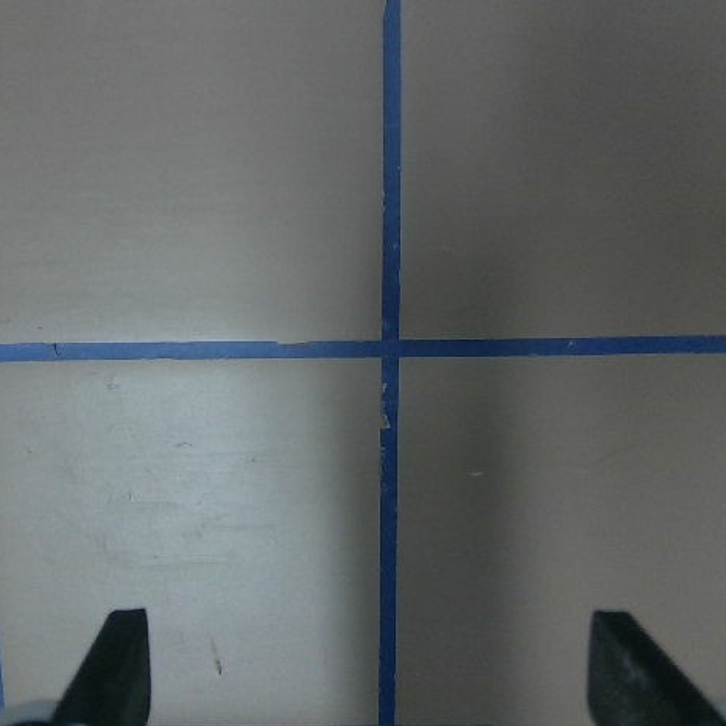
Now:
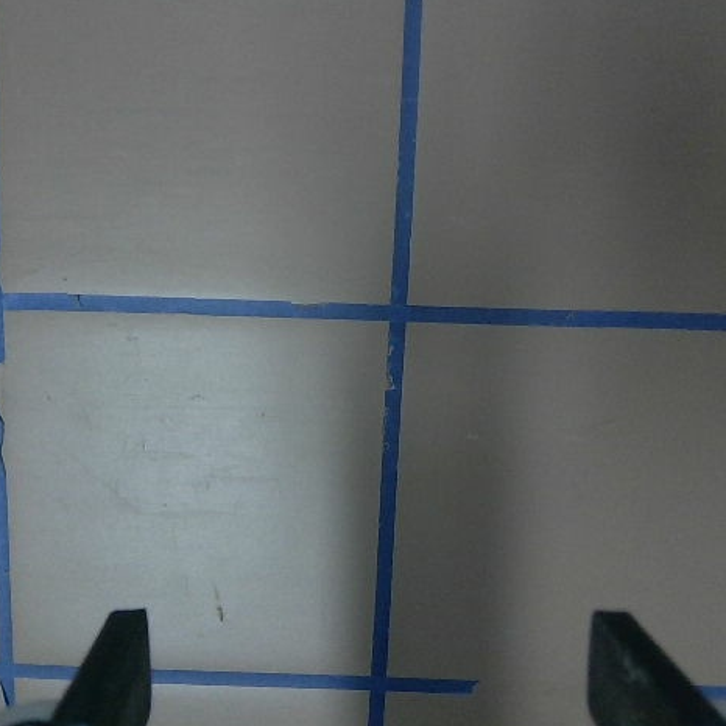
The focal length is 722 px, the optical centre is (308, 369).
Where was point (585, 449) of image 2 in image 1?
[592, 482]
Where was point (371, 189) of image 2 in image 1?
[356, 221]
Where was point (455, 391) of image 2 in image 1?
[454, 427]
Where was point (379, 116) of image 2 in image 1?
[361, 144]
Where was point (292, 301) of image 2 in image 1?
[278, 341]
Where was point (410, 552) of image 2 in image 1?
[414, 596]
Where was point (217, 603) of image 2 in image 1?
[214, 657]
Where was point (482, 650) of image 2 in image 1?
[493, 694]
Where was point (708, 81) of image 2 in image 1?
[706, 93]
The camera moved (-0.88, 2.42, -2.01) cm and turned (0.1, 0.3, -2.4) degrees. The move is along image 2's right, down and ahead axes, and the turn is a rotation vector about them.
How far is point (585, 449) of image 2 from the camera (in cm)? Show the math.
Match in image 1: (592, 482)
Lens distortion: small
Corrected for the turn = (592, 482) rotated by (-0.1, -0.3, 2.4) degrees = (583, 495)
Parallax in y = 495 - 449 = 46 px
Pixels from centre = 495 - 369 = 126 px
Depth = (focal length · move down - pixels from centre · move ahead) / parallax = (722 · 2.42 - 126 · (-2.01)) / 46 = (1747.24 - (-253.26)) / 46 = 2000.5 / 46 = 43.5 cm
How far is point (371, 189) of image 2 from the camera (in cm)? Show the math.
Match in image 1: (356, 221)
Lens distortion: small
Corrected for the turn = (356, 221) rotated by (-0.1, -0.3, 2.4) degrees = (358, 224)
Parallax in y = 224 - 189 = 35 px
Pixels from centre = 224 - 369 = -145 px
Depth = (focal length · move down - pixels from centre · move ahead) / parallax = (722 · 2.42 - (-145) · (-2.01)) / 35 = (1747.24 - 291.45) / 35 = 1455.79 / 35 = 41.6 cm
